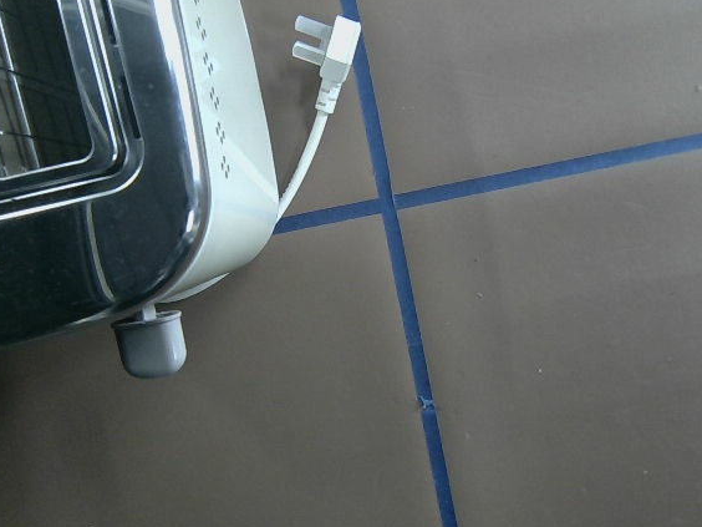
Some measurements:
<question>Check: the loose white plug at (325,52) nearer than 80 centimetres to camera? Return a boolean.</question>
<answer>True</answer>
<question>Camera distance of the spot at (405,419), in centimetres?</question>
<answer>37.9 centimetres.</answer>
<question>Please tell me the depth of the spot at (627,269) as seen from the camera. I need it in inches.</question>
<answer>14.4 inches.</answer>
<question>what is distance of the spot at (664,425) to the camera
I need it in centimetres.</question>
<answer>37.4 centimetres.</answer>
